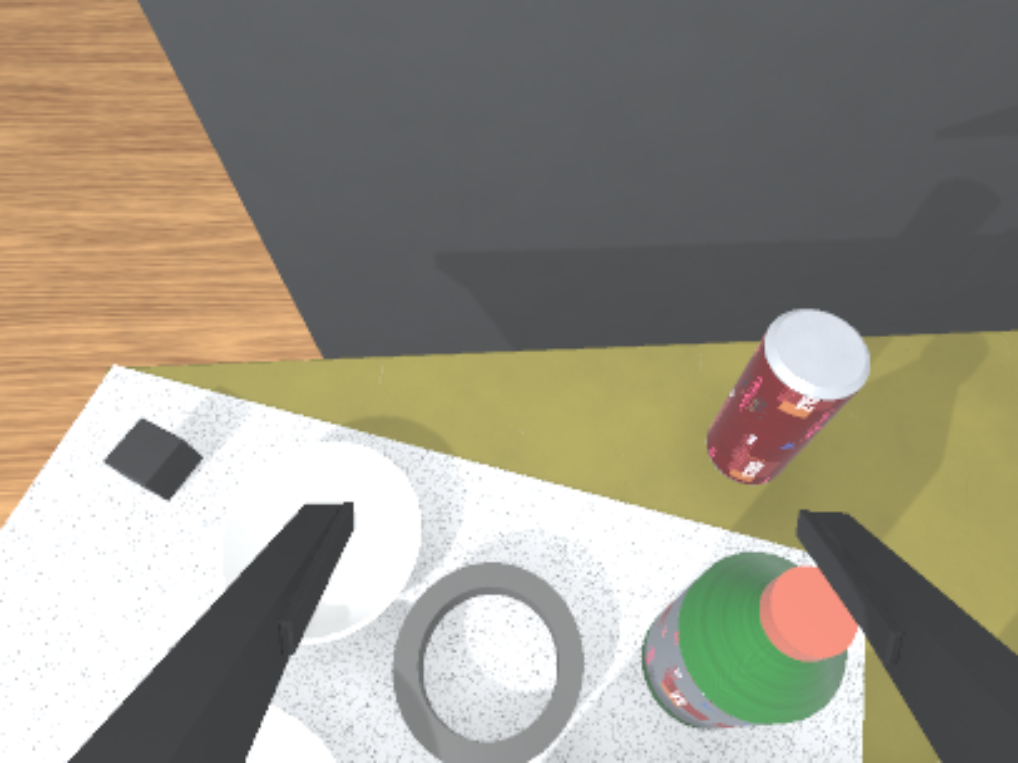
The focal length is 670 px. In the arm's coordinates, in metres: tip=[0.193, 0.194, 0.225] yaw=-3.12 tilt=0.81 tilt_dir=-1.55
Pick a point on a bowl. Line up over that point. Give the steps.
Bowl: pixel (369, 548)
Where the gripper would land if lowered vertically: (540, 667)
Offset right in the image ≈ -0.106 m
Offset up in the image ≈ 0.064 m
Image right, in the arm's axes = (cos(yaw), sin(yaw)) = (cos(-3.12), sin(-3.12)) = (-1.000, -0.022)
Image up, in the arm's axes = (-sin(yaw), cos(yaw)) = (0.022, -1.000)
Move = offset right × image right + offset up × image up = -0.106 × (-1.000, -0.022) + 0.064 × (0.022, -1.000) = (0.107, -0.062) m
New position = tip + move = (0.193, 0.194) + (0.107, -0.062) = (0.300, 0.132) m
Distance to move = √(0.107² + (-0.062)²) = 0.124 m
Lined up already (within 0.02 m)? 0.124 ≥ 0.02, so no
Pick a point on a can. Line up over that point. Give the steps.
Can: pixel (786, 395)
Where the gripper would land if lowered vertically: (540, 667)
Offset right in the image ≈ 0.118 m
Offset up in the image ≈ 0.114 m
Image right, in the arm's axes = (cos(yaw), sin(yaw)) = (cos(-3.12), sin(-3.12)) = (-1.000, -0.022)
Image up, in the arm's axes = (-sin(yaw), cos(yaw)) = (0.022, -1.000)
Move = offset right × image right + offset up × image up = 0.118 × (-1.000, -0.022) + 0.114 × (0.022, -1.000) = (-0.115, -0.117) m
New position = tip + move = (0.193, 0.194) + (-0.115, -0.117) = (0.078, 0.077) m
Distance to move = √((-0.115)² + (-0.117)²) = 0.164 m
Lined up already (within 0.02 m)? 0.164 ≥ 0.02, so no
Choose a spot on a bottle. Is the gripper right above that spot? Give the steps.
Bottle: pixel (748, 646)
Where the gripper would land if lowered vertically: (540, 667)
Offset right in the image ≈ 0.074 m
Offset up in the image ≈ -0.005 m, ignoring height (the point only appears above the landing spot because of the viewpoint)
Image right, in the arm's axes = (cos(yaw), sin(yaw)) = (cos(-3.12), sin(-3.12)) = (-1.000, -0.022)
Image up, in the arm's axes = (-sin(yaw), cos(yaw)) = (0.022, -1.000)
Move = offset right × image right + offset up × image up = 0.074 × (-1.000, -0.022) + (-0.005) × (0.022, -1.000) = (-0.074, 0.003) m
New position = tip + move = (0.193, 0.194) + (-0.074, 0.003) = (0.119, 0.197) m
Distance to move = √((-0.074)² + 0.003²) = 0.074 m
Lined up (within 0.02 m)? 0.074 ≥ 0.02, so no
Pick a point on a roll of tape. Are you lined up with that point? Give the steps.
Roll of tape: pixel (414, 666)
Where the gripper would land if lowered vertically: (540, 667)
Offset right in the image ≈ -0.068 m
Offset up in the image ≈ -0.003 m
Image right, in the arm's axes = (cos(yaw), sin(yaw)) = (cos(-3.12), sin(-3.12)) = (-1.000, -0.022)
Image up, in the arm's axes = (-sin(yaw), cos(yaw)) = (0.022, -1.000)
Move = offset right × image right + offset up × image up = -0.068 × (-1.000, -0.022) + (-0.003) × (0.022, -1.000) = (0.068, 0.004) m
New position = tip + move = (0.193, 0.194) + (0.068, 0.004) = (0.261, 0.198) m
Distance to move = √(0.068² + 0.004²) = 0.068 m
Lined up (within 0.02 m)? 0.068 ≥ 0.02, so no
